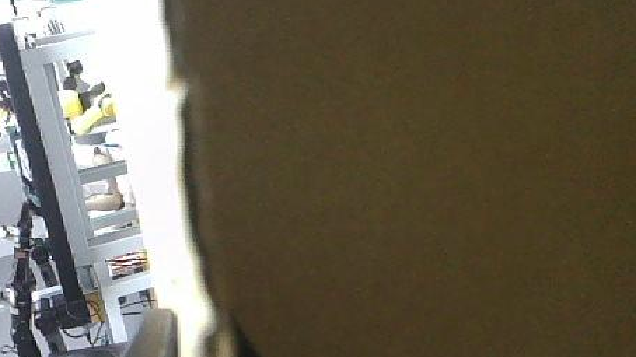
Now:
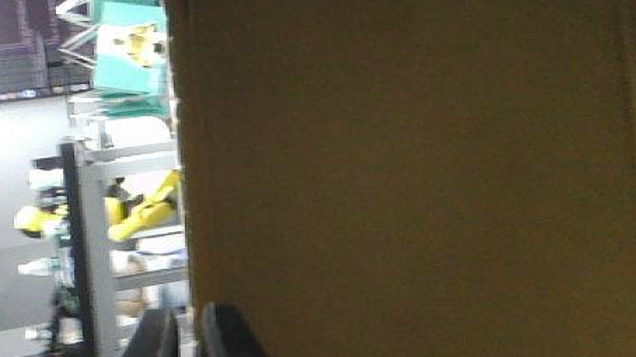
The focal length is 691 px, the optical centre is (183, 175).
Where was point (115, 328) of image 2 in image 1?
[87, 221]
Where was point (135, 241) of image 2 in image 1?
[101, 136]
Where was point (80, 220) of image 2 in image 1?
[29, 107]
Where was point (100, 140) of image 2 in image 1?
[49, 28]
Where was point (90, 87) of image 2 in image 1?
out of view
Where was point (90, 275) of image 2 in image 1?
[48, 165]
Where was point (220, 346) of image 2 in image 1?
on the gripper
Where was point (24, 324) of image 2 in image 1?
out of view
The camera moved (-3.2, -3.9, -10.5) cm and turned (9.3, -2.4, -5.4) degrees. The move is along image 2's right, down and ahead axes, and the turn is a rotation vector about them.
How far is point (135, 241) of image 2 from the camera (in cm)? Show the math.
In image 1: (101, 136)
Lens distortion: small
With the camera's turn undone = (101, 136) rotated by (-9.3, 2.4, 5.4) degrees = (129, 242)
Disparity in x = 129 - 135 = -6 px, too small to triangulate
Depth ≈ 378.8 cm
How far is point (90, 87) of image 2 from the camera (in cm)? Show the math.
In image 1: out of view, so can't triangulate
Depth ≈ 362.5 cm
